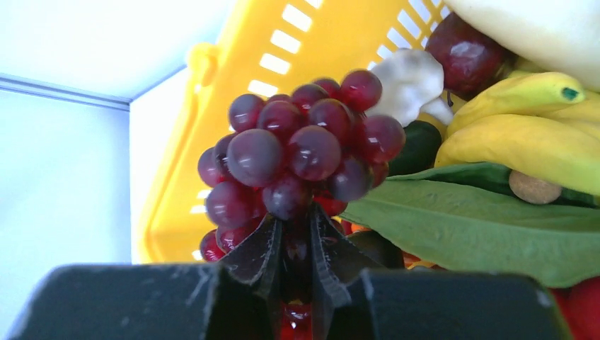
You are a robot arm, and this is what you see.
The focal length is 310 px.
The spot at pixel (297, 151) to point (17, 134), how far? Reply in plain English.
The straight-line distance between the spot at pixel (297, 151) and point (17, 134) is 87.5 centimeters.
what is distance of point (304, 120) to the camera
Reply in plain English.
The depth of point (304, 120) is 13.3 centimeters.
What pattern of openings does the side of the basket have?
Rows of small rectangular slots
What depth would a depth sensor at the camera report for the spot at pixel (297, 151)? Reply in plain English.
From where the picture was taken, the spot at pixel (297, 151) is about 11.5 centimeters away.
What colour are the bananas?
Yellow
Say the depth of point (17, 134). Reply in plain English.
Relative to the camera, point (17, 134) sits at a depth of 70.1 centimeters.
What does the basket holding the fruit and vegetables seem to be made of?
Plastic
